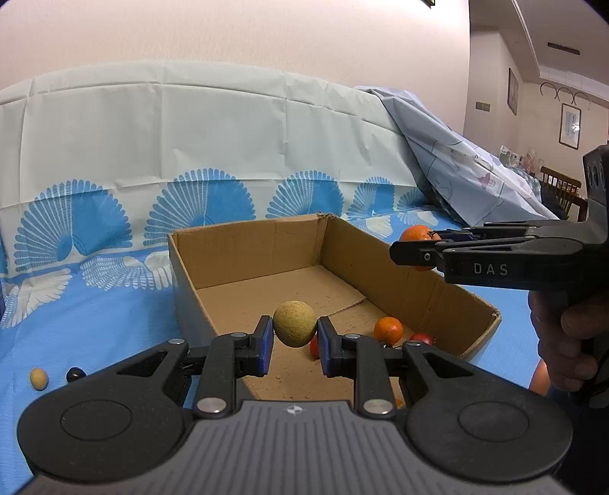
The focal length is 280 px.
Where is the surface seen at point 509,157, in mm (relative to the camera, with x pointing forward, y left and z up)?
(2520, -2534, 1161)

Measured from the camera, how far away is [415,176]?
1065 millimetres

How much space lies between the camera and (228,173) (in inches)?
24.59

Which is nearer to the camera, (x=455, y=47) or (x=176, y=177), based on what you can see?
(x=176, y=177)

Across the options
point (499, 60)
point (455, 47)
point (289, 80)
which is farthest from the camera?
point (499, 60)

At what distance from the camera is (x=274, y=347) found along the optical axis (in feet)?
1.133

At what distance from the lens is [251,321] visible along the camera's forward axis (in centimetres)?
38.3

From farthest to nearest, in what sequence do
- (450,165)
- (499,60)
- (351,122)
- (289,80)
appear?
(499,60)
(450,165)
(351,122)
(289,80)

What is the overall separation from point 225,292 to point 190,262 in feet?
0.245

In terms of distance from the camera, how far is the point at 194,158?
565mm

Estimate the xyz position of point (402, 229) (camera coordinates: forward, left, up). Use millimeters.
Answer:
(863, -338, 83)

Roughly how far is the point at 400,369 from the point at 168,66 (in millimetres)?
676

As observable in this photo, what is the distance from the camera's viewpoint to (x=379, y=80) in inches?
40.45

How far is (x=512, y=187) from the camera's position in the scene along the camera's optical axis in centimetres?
80.7

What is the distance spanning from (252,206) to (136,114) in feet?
1.174

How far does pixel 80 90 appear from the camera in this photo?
367 mm

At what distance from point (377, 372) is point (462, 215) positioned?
44.09 inches

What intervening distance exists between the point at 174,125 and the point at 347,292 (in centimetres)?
48.5

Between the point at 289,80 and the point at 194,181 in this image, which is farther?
the point at 289,80

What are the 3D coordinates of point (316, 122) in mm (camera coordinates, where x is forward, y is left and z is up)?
(742, -56, 377)

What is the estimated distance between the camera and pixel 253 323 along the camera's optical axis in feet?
1.244

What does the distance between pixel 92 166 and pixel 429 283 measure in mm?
624
